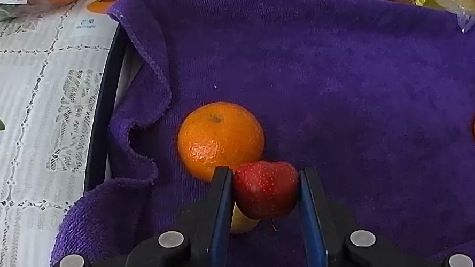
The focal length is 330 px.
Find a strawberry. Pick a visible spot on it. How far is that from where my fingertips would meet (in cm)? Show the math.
Where the fingertips would meet: at (265, 179), depth ≈ 13.1 cm
Strawberry: at (266, 188), depth ≈ 10.5 cm
Forward = object depth - fingertip depth = 10.5 - 13.1 = -2.6 cm
Right of the fingertips ≈ 0.1 cm
Down from the fingertips ≈ -0.3 cm
Straight-line distance = sqrt(forward^2 + right^2 + down^2) = sqrt((-2.6)^2 + 0.1^2 + (-0.3)^2) = 2.6 cm
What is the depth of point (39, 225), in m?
0.132
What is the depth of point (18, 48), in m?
0.203
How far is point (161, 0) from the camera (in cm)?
21.6
